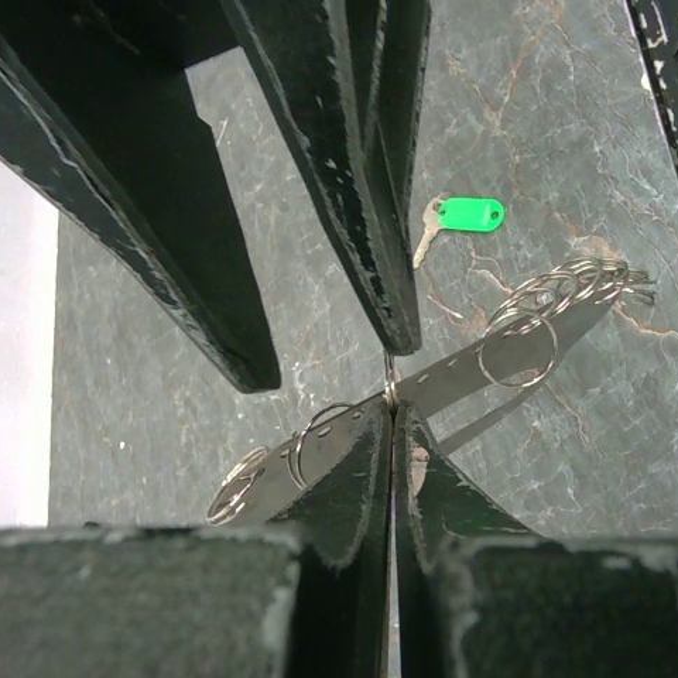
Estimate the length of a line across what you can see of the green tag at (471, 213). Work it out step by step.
Physical span ≈ 4.6 cm
Endpoints: (439, 213), (503, 213)
Span in pixels = 503 − 439 = 64 px
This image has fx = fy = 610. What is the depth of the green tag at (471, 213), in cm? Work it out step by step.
Distance from the camera = focal length × physical span / span in pixels = 610 × 4.6 / 64 = 43.8 cm
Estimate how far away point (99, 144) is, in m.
0.099
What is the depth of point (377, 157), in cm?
11.3
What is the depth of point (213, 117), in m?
0.611
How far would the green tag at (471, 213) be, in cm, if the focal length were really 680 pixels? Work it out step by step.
Distance from the camera = focal length × physical span / span in pixels = 680 × 4.6 / 64 = 48.9 cm
